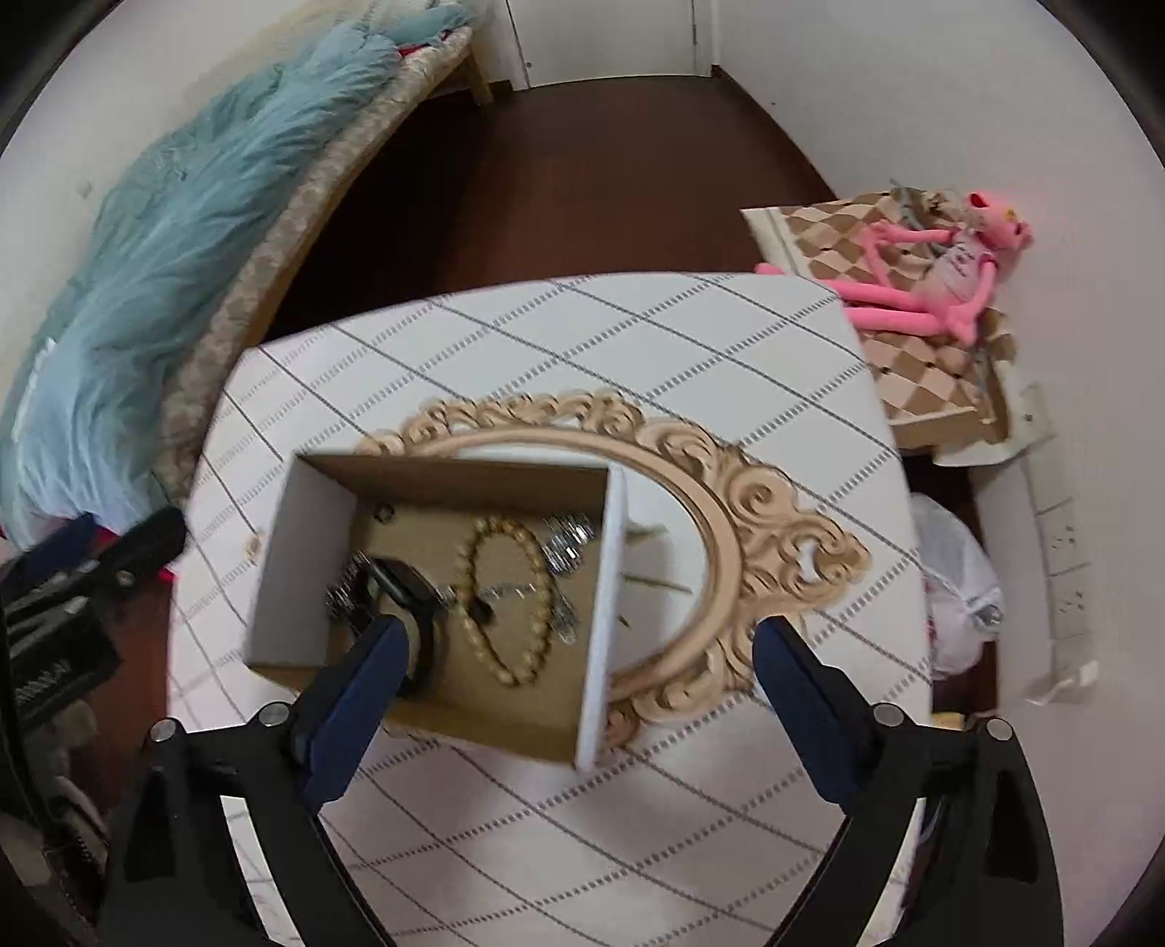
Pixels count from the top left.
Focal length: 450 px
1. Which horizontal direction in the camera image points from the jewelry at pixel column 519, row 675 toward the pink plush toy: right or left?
right
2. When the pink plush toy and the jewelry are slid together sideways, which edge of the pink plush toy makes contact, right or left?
left
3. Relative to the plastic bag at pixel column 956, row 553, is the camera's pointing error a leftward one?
yes
